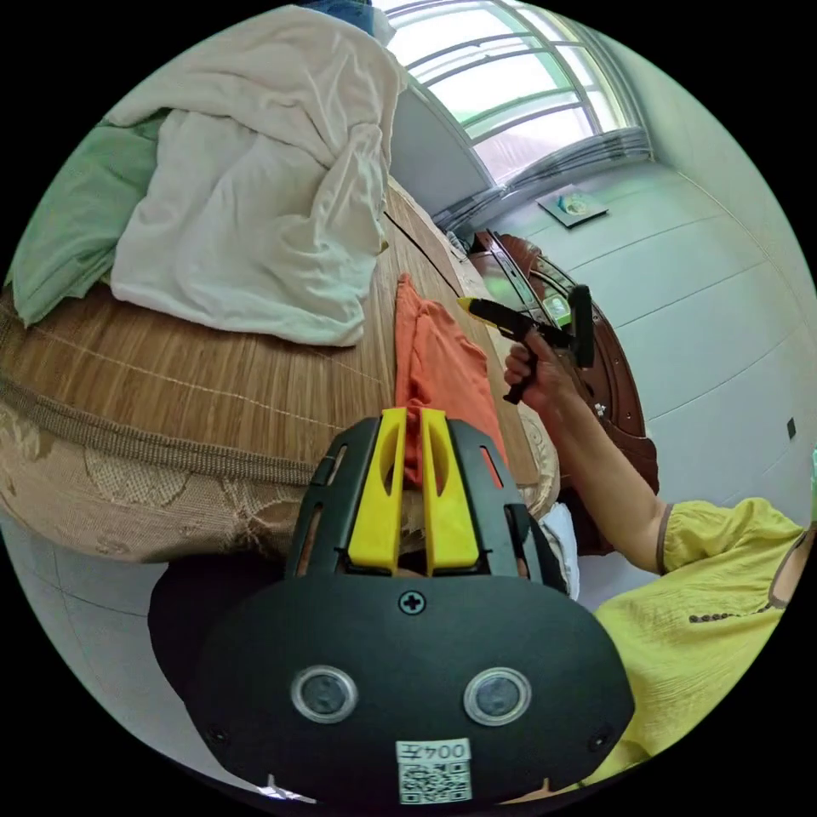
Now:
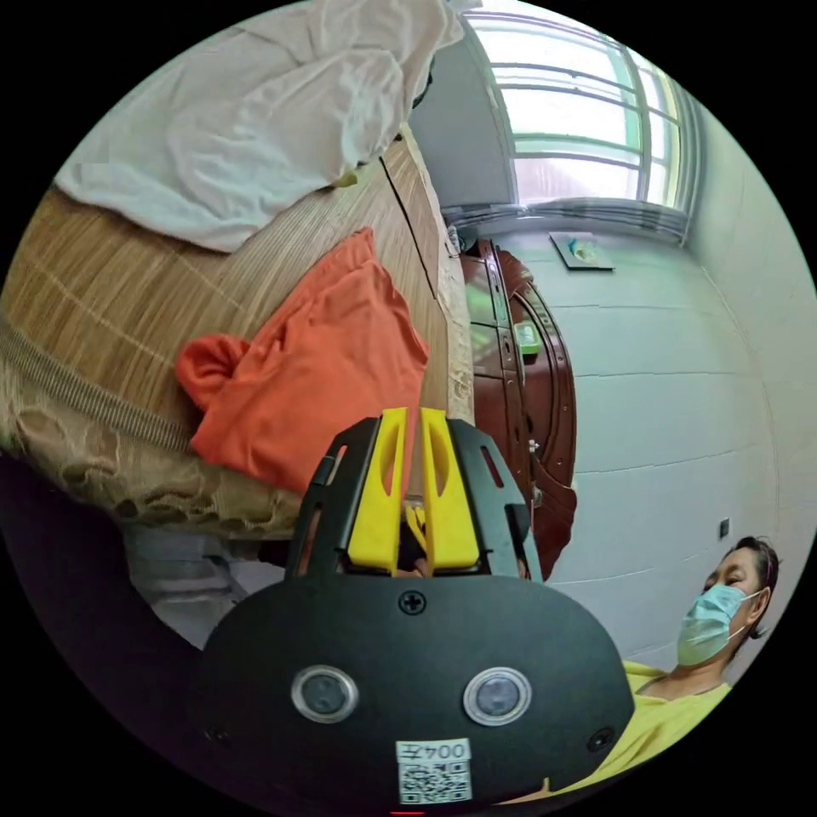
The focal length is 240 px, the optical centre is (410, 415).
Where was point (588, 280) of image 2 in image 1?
[590, 231]
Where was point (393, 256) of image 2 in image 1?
[429, 287]
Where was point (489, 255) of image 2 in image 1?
[493, 245]
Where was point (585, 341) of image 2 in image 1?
[611, 291]
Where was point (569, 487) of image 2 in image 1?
[645, 437]
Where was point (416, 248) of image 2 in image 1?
[436, 269]
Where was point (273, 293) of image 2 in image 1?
[389, 361]
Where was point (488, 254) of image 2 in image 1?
[491, 244]
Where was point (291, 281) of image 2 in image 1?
[393, 347]
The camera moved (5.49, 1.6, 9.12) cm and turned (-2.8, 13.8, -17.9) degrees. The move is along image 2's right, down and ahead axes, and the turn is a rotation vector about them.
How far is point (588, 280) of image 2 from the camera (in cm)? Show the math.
Match in image 1: (590, 231)
Lens distortion: too large to triangulate
Estimated depth ≈ 139.1 cm
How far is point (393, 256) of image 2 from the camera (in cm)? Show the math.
Match in image 1: (429, 287)
Lens distortion: too large to triangulate
Estimated depth ≈ 47.0 cm
